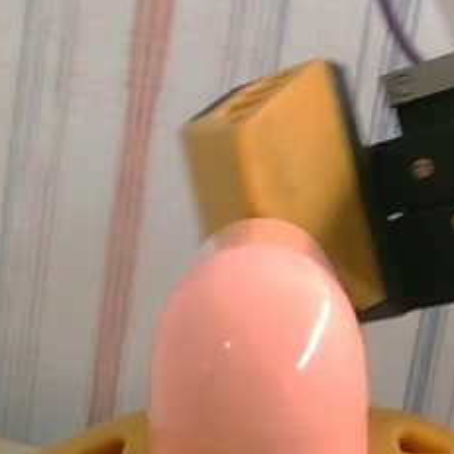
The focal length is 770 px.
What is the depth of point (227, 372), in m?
0.069
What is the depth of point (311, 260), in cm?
7.9
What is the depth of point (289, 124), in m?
0.160
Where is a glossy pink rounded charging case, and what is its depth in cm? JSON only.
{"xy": [258, 358], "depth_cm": 6.9}
